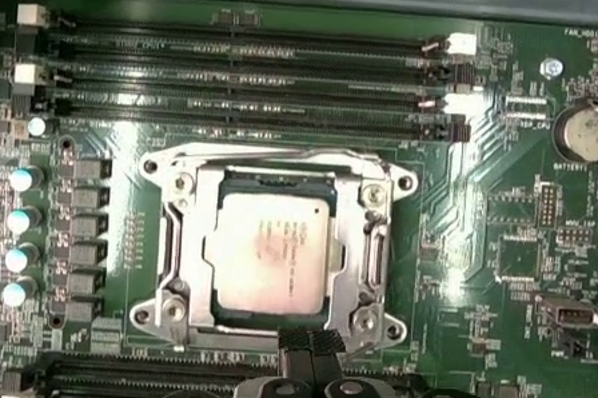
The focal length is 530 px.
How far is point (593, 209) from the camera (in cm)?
19.8
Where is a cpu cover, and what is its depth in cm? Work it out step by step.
Location: (374, 246)
Edges: (160, 238), (388, 253)
Size in pixels = sqrt((388 - 160)^2 + (253 - 238)^2) = 228 px
True size ≈ 8.3 cm
Depth = focal length * true size / size in pixels = 530 * 8.3 / 228 = 19.3 cm
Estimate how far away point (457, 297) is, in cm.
19.8
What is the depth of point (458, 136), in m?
0.184
